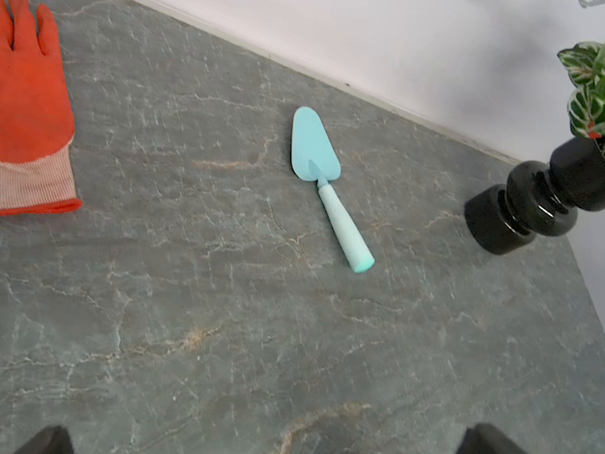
Looking at this photo, which side of the orange glove holds the light blue trowel, right or left?
right
If this photo were flipped top-to-bottom, would the orange glove appear to the right or left of the light blue trowel?
left
